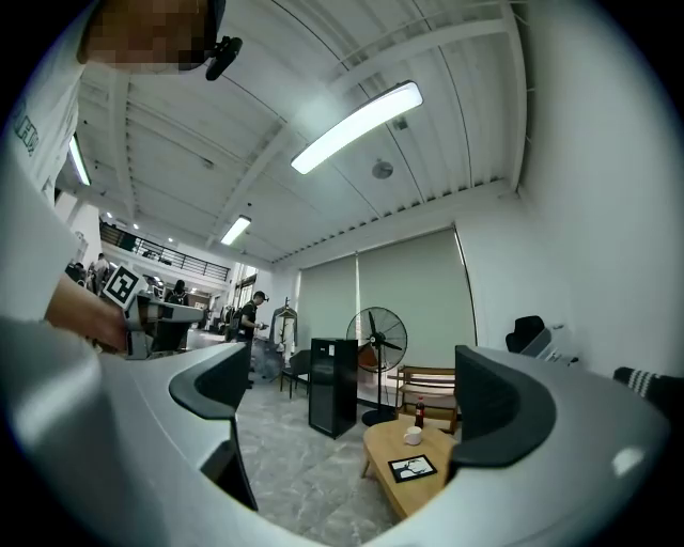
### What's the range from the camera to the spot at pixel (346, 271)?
3.15 m

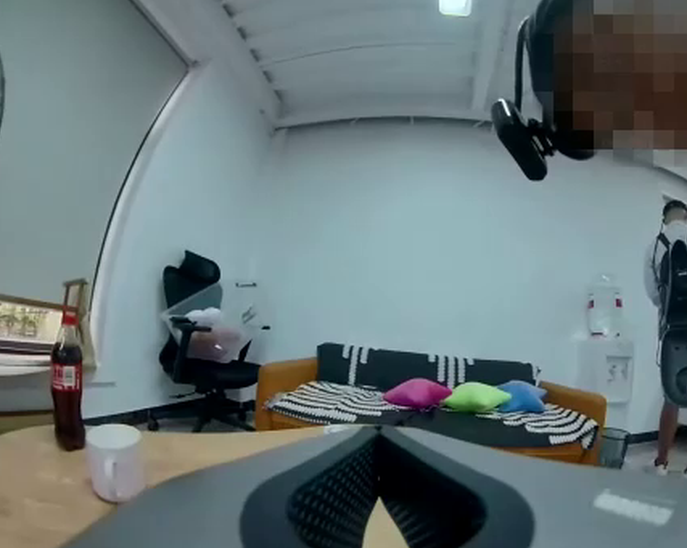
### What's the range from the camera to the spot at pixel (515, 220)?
1.61 m

